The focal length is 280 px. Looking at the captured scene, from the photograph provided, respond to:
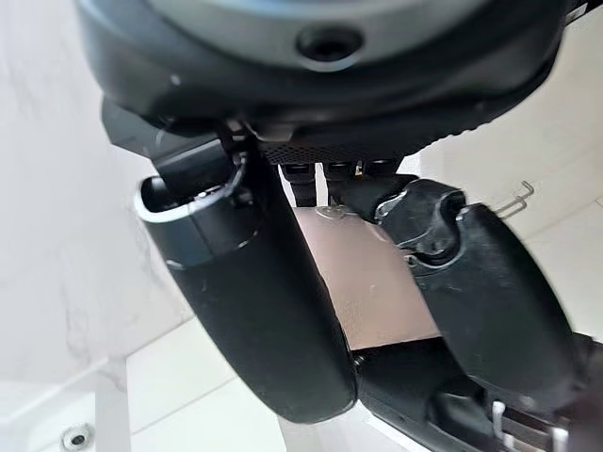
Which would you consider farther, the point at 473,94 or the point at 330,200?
the point at 330,200

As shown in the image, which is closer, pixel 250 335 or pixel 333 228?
pixel 250 335

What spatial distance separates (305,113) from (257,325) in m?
0.06

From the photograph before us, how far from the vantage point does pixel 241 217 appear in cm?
6.9

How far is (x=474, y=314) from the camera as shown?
0.270 ft

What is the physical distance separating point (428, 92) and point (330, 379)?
8.5 centimetres

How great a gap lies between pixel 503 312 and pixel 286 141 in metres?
0.08

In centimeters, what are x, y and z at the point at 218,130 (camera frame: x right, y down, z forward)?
(-1.8, -2.3, 6.3)

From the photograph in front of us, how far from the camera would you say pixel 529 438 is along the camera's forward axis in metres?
0.10

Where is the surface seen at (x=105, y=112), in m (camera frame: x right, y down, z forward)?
(-0.043, -0.027, 0.063)

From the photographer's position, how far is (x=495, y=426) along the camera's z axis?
10.1cm

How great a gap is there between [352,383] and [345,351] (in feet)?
0.05

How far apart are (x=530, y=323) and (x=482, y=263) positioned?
0.072 feet

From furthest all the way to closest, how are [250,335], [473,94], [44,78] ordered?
[44,78]
[250,335]
[473,94]

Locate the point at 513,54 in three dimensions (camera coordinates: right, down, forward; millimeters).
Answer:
(40, -34, 53)

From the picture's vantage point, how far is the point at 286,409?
0.317ft

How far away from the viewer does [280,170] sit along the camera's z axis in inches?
4.06

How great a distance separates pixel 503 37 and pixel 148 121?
0.234 feet

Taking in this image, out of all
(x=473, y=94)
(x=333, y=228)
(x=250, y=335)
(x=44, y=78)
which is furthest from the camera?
(x=44, y=78)

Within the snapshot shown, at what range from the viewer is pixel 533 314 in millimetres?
78

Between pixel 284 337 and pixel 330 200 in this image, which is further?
pixel 330 200

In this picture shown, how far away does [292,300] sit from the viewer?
79 millimetres

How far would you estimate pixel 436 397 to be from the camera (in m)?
0.09
